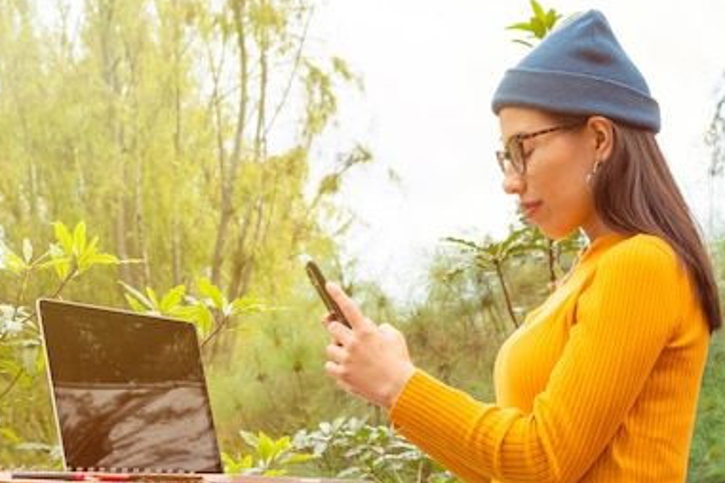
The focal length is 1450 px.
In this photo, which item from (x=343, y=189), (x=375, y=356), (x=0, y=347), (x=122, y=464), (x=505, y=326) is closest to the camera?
(x=375, y=356)

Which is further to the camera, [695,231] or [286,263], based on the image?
[286,263]

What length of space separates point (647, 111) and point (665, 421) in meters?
0.28

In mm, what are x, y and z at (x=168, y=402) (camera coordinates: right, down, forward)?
(-227, 188, 1689)

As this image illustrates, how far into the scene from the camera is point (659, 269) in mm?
1148

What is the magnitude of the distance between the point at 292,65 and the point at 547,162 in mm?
9458

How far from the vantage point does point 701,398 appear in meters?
4.35

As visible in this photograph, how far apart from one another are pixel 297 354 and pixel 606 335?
13.6 feet

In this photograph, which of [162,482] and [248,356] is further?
[248,356]

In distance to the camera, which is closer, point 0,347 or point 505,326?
point 0,347

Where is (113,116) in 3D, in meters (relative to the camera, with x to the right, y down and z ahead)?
(-1.81, -0.90, 10.47)

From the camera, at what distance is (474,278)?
16.5ft

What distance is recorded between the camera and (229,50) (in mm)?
10781

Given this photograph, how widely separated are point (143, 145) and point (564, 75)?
957 centimetres

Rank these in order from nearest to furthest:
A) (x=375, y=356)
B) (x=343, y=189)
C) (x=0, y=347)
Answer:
(x=375, y=356)
(x=0, y=347)
(x=343, y=189)

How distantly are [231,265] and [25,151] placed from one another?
6.08ft

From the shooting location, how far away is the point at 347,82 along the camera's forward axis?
408 inches

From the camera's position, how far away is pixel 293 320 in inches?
219

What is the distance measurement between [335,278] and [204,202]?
5.75 meters

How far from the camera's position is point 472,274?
5.00m

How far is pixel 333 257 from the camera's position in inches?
216

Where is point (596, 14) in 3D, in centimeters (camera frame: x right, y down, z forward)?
(21, -21, 132)

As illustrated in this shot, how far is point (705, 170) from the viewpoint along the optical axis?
5.54 meters
